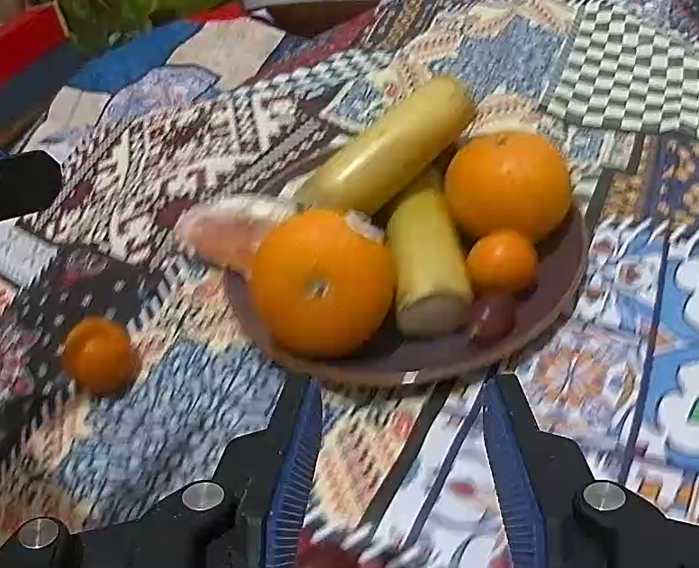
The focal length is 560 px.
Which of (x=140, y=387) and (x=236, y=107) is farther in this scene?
(x=236, y=107)

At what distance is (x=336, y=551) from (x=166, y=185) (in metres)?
0.27

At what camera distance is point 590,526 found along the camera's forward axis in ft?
0.23

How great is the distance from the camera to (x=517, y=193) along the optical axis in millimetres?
256

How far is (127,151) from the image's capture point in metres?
0.45

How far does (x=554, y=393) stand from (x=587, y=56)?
1.127ft

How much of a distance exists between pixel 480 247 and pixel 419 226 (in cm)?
3.3

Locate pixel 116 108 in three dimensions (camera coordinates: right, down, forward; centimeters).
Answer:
(-42.2, -30.6, 90.1)

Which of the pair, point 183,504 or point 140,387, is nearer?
point 183,504

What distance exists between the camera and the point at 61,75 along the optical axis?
3.386 ft

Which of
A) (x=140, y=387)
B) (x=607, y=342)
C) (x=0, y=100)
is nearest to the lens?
(x=607, y=342)

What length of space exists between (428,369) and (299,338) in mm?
55

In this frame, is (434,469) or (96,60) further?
(96,60)

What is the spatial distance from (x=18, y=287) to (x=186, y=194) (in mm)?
161

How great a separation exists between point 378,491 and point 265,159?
0.26m

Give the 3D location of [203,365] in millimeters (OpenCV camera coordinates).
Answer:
(-72, 40, 267)

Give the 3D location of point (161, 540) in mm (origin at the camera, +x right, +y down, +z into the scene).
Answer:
(-27, 36, 70)

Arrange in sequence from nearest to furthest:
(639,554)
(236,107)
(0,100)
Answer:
(639,554) < (236,107) < (0,100)

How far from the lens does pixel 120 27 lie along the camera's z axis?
1.43 m

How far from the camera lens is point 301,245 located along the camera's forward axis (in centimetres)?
22.7

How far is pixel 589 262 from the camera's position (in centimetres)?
26.6

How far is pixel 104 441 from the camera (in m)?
0.24

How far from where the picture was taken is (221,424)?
0.797ft
